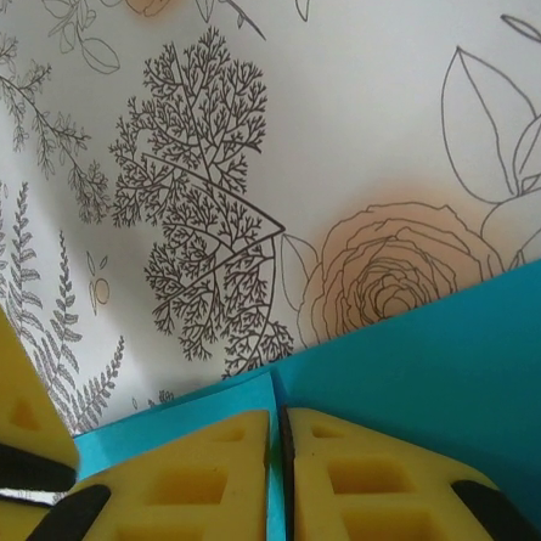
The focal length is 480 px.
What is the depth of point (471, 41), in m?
0.08
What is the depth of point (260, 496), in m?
0.06
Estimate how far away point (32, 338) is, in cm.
16.6
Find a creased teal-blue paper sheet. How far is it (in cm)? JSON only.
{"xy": [524, 376], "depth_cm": 7.1}
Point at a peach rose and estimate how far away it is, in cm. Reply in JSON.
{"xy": [394, 258], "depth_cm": 8.5}
